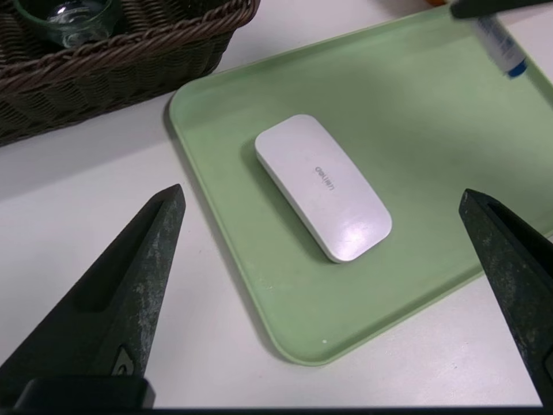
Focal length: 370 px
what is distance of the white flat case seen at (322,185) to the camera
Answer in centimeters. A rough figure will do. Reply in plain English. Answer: The range from the camera to the white flat case seen at (322,185) is 29 centimeters.
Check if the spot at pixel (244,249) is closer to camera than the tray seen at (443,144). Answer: yes
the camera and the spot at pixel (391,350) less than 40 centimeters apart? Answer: yes
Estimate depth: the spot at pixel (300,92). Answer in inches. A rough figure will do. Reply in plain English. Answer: From where the picture was taken, the spot at pixel (300,92) is about 14 inches away.
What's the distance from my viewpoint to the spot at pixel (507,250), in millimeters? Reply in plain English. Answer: The spot at pixel (507,250) appears at a camera distance of 91 millimeters.
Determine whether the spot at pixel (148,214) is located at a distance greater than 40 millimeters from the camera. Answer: yes
